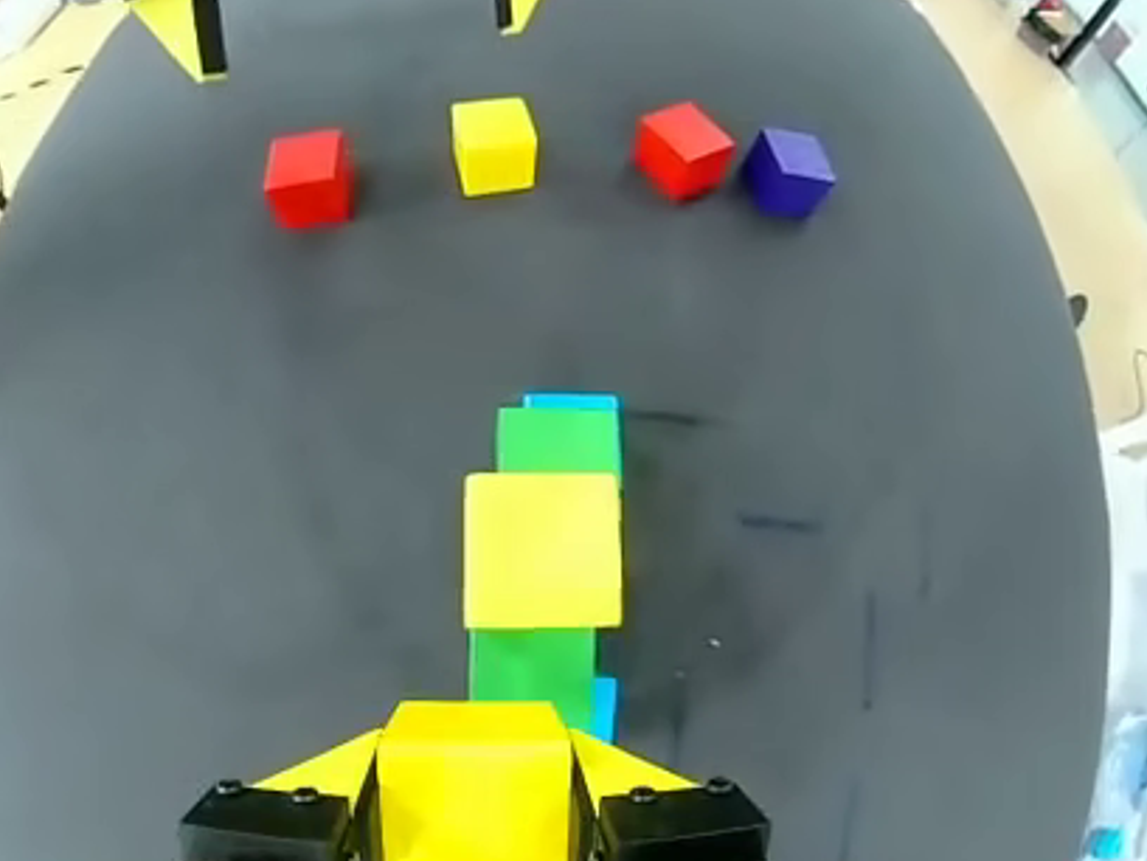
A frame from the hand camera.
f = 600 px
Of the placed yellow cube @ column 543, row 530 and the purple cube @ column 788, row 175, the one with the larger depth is the purple cube.
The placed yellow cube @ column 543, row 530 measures 3 cm across.
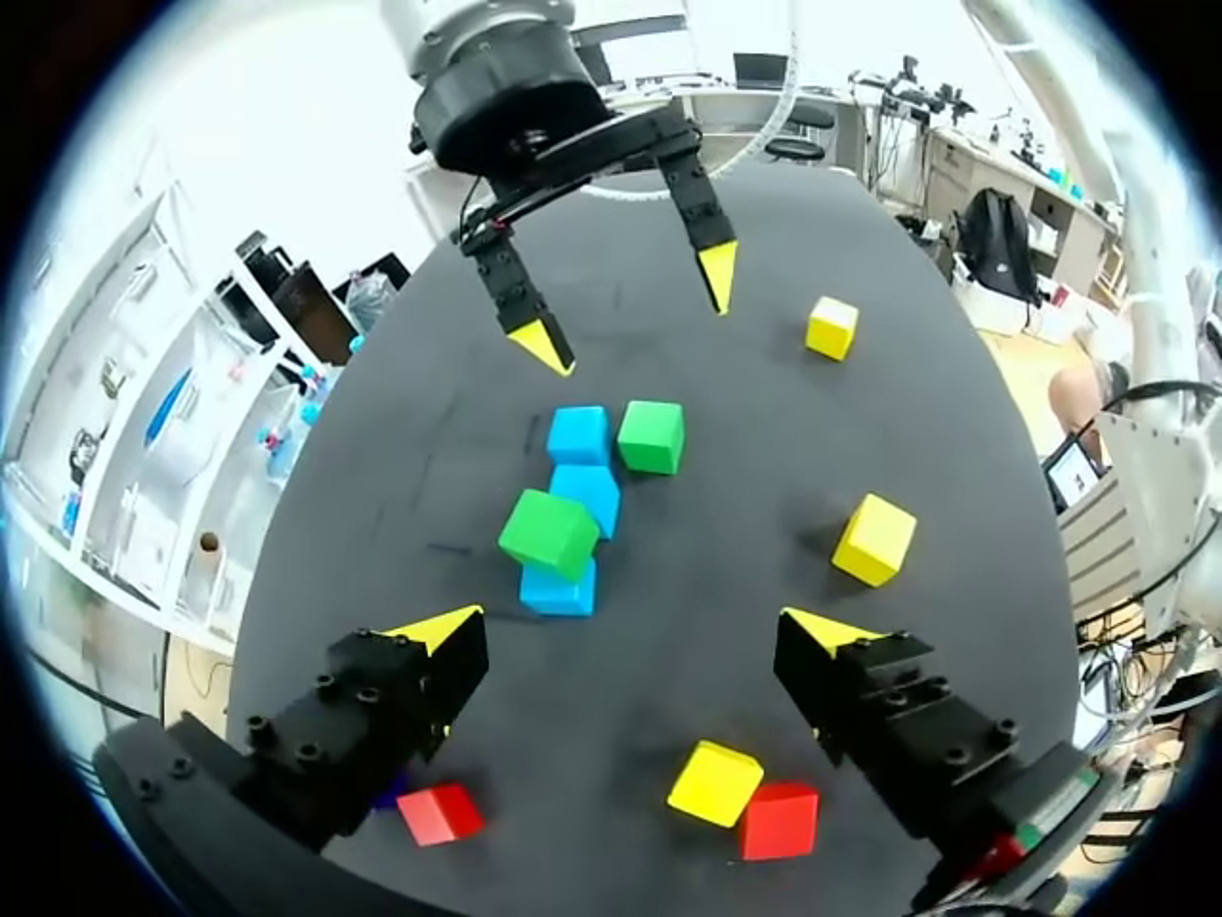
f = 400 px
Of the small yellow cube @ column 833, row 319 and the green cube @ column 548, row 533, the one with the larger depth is the small yellow cube.
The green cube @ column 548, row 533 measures 4 cm across.
